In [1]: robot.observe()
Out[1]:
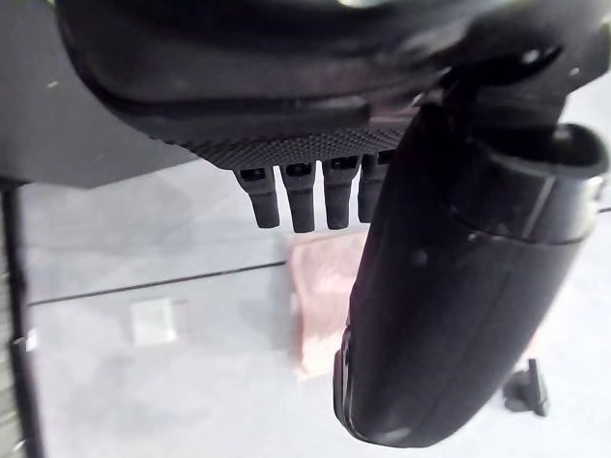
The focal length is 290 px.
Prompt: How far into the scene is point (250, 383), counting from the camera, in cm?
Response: 54.3

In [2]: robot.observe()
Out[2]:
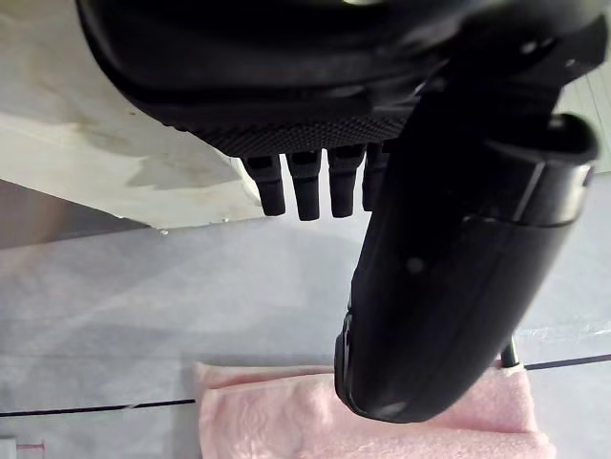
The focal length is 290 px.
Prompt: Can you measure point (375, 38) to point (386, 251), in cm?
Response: 3.6

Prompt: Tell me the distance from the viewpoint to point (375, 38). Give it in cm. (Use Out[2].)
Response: 4.2

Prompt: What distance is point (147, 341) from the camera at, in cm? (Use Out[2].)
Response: 36.2

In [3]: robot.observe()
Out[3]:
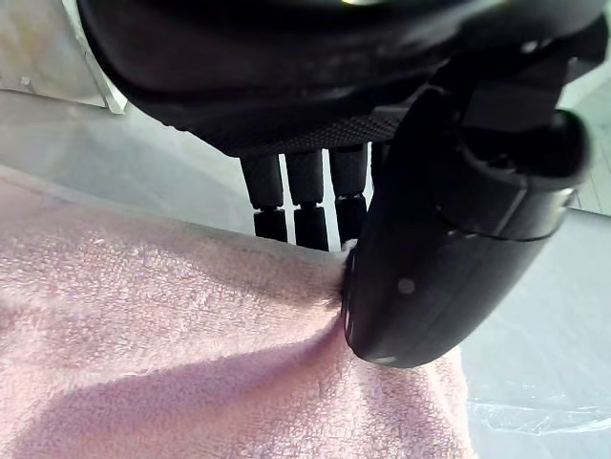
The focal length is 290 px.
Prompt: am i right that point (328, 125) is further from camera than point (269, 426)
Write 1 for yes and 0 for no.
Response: 0

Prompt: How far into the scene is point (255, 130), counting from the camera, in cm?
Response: 6.7

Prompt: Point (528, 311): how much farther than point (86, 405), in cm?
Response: 14.4

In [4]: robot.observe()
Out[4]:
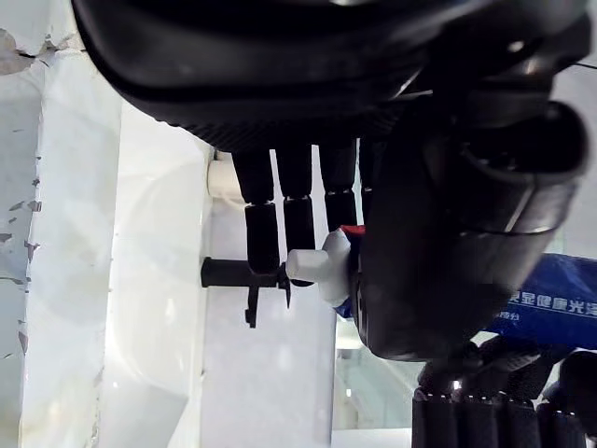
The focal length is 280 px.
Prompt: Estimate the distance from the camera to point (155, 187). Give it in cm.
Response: 47.6

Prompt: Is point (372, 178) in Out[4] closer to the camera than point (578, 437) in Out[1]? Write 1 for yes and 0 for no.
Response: 1

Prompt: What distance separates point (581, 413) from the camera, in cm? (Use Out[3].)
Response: 20.7

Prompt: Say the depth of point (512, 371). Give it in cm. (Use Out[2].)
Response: 28.0

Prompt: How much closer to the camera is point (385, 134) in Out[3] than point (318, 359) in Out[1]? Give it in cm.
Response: 36.8

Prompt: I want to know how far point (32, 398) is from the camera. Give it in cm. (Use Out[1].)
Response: 67.1

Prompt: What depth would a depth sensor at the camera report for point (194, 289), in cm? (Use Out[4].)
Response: 51.8

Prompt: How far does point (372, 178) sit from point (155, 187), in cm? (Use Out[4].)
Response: 46.4

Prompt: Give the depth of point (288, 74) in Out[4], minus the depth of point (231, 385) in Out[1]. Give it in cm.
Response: -50.7

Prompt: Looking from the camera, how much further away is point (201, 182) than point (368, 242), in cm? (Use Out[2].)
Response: 16.6

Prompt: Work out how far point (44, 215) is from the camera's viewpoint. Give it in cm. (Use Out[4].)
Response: 14.6

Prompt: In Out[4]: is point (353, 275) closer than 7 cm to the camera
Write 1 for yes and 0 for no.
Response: 0

